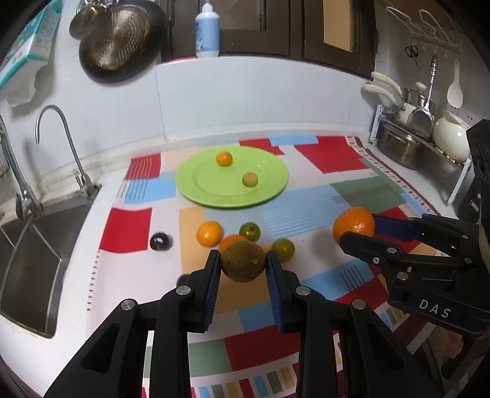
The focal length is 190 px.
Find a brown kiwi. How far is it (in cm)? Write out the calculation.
Position in the image: (242, 259)
Edges: (220, 261), (265, 261)
Size in the image = 265 - 220 = 45 px
True size ≈ 2.7 cm
Distance = focal length · true size / size in the image = 190 · 2.7 / 45 = 11.4 cm
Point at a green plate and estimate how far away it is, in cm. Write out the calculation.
Position in the image: (206, 183)
Edges: (175, 176), (288, 176)
Size in the image = 288 - 175 = 113 px
True size ≈ 21.3 cm
Distance = focal length · true size / size in the image = 190 · 21.3 / 113 = 35.8 cm
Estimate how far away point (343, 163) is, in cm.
43.0
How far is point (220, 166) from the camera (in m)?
0.39
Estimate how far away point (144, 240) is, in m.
0.25
